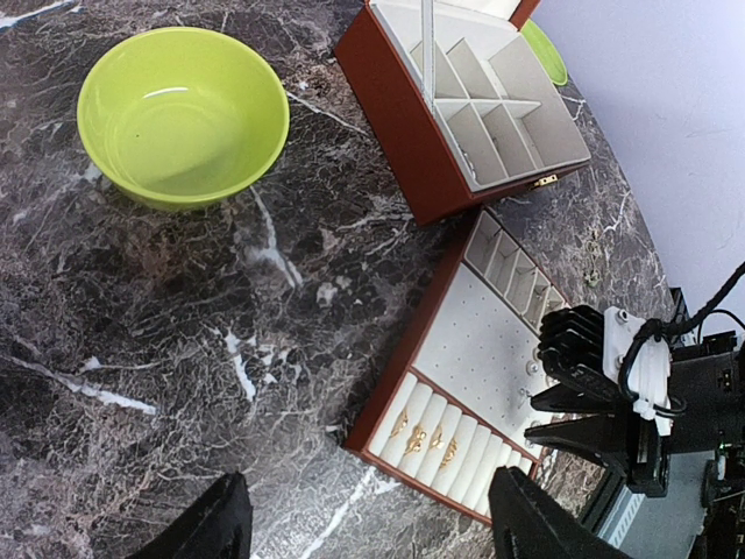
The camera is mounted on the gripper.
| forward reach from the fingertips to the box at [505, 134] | 31.5 centimetres |
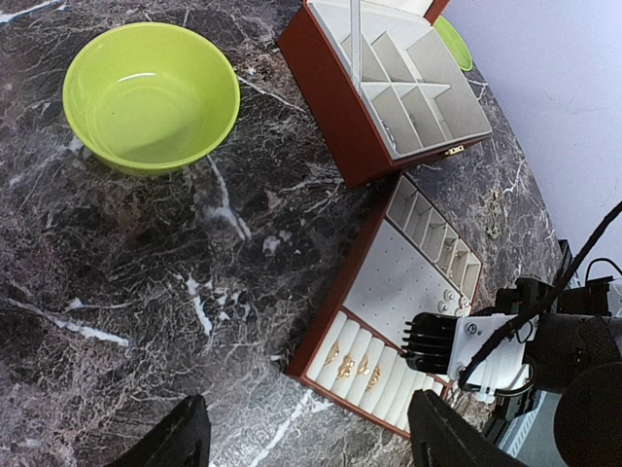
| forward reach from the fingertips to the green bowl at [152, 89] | 17.3 centimetres |
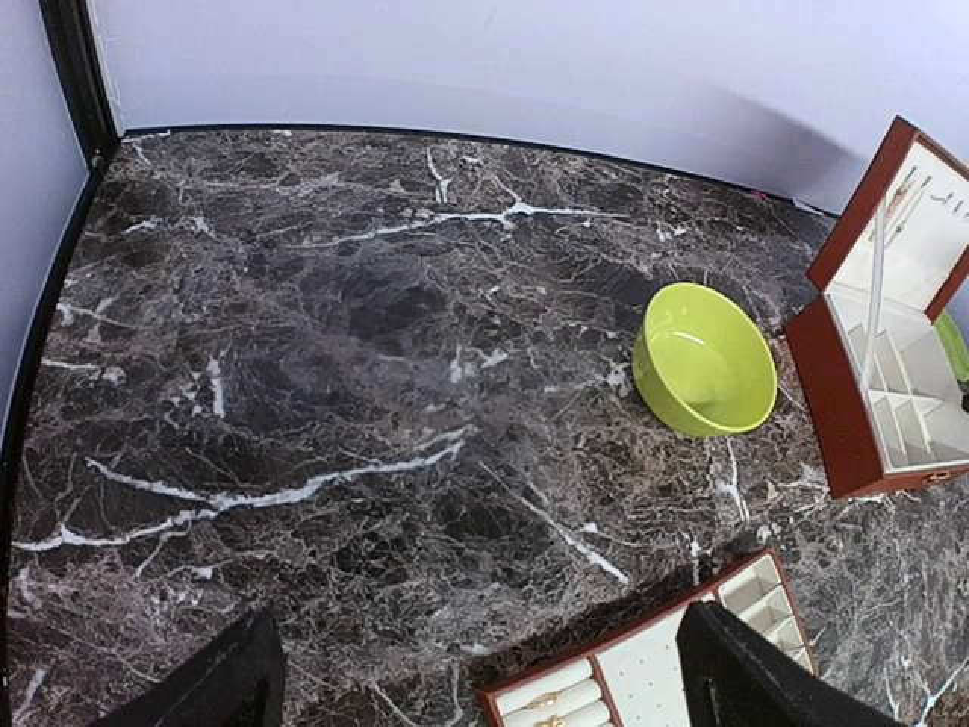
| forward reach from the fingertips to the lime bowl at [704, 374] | 26.7 centimetres |
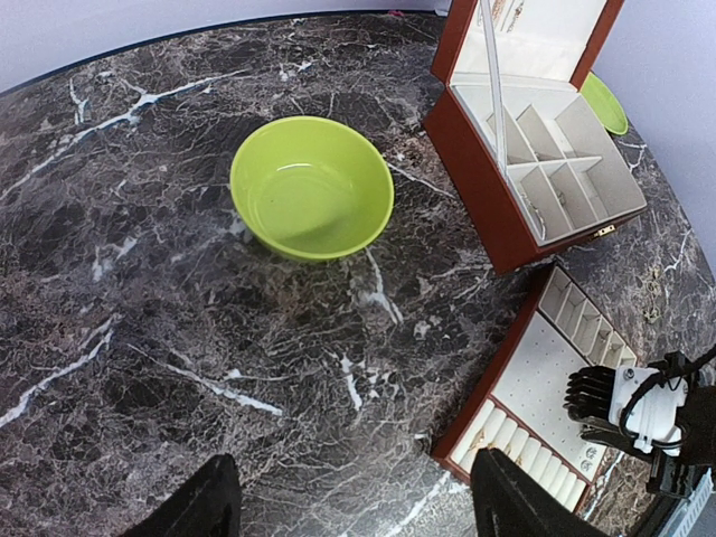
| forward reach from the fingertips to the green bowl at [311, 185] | 23.4 centimetres |
